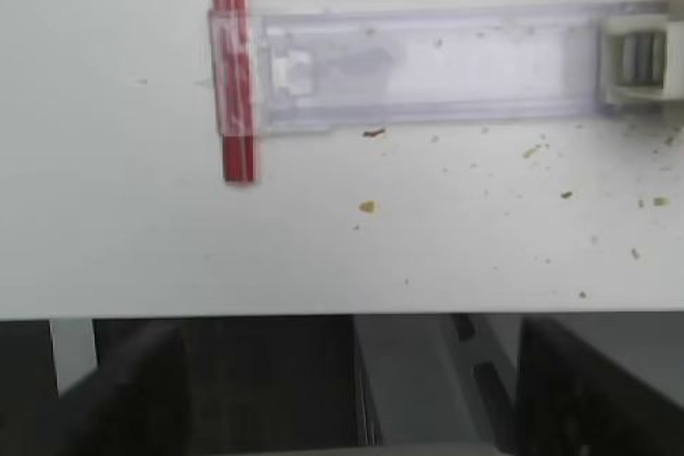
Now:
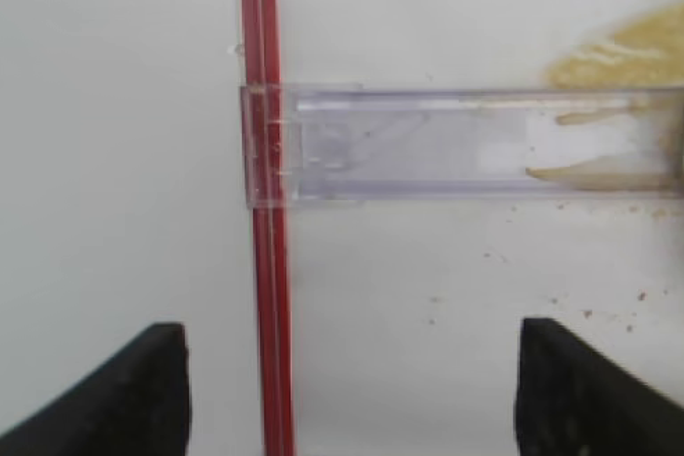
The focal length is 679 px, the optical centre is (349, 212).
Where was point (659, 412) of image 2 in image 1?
on the gripper
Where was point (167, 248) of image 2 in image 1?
out of view
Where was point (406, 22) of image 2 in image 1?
out of view
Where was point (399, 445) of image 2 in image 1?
out of view
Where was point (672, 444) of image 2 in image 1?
on the gripper
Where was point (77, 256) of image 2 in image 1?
out of view
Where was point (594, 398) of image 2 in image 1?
on the gripper
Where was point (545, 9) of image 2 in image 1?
out of view
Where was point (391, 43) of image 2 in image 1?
out of view
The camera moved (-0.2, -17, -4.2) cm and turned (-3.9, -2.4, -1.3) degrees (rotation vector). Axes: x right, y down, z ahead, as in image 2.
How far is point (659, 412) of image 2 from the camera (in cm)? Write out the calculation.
In image 1: it moves with the camera, so can't triangulate
Estimated depth: about 8.5 cm
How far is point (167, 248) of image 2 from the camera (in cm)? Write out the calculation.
In image 1: out of view, so can't triangulate
Estimated depth: about 23.0 cm
